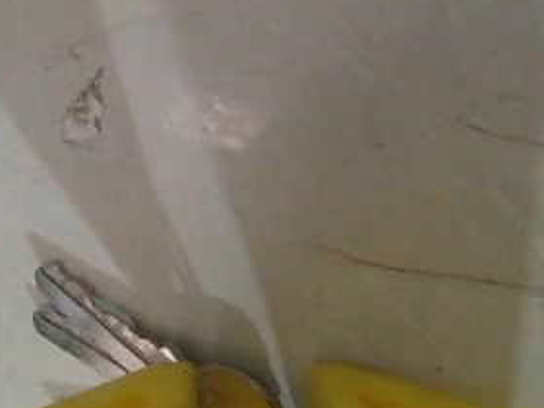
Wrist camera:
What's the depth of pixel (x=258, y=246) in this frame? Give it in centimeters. about 8.9 cm
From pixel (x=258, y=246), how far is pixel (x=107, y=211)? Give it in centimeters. about 2.0 cm
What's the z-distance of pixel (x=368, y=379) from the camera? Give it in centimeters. about 8.7 cm
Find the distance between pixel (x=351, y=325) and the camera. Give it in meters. about 0.088 m
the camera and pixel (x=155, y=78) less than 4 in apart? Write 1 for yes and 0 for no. 1
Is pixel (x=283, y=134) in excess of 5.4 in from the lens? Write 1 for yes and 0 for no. 0
